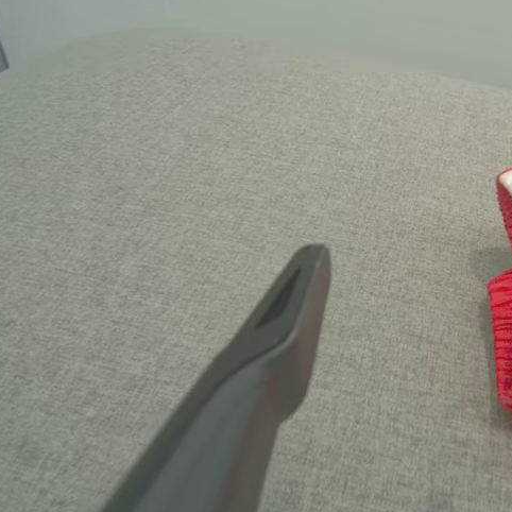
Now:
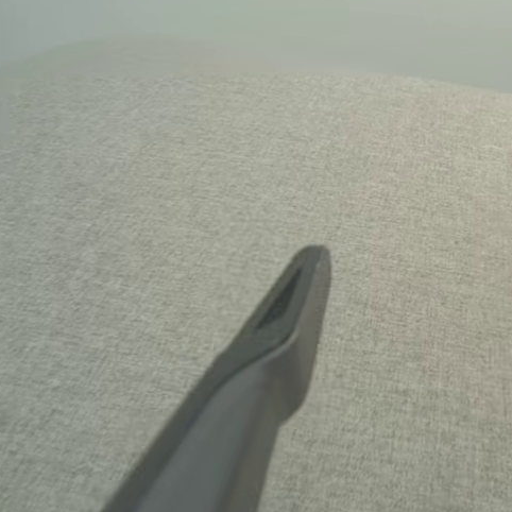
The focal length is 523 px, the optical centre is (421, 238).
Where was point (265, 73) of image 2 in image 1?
[310, 72]
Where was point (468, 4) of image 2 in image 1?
out of view
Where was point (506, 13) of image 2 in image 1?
out of view
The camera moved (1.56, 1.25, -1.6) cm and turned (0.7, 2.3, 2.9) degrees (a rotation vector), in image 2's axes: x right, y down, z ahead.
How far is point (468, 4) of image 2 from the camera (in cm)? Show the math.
Same point in image 1: out of view, so can't triangulate
Depth ≈ 62.0 cm
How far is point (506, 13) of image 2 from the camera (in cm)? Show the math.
Same point in image 1: out of view, so can't triangulate
Depth ≈ 62.4 cm
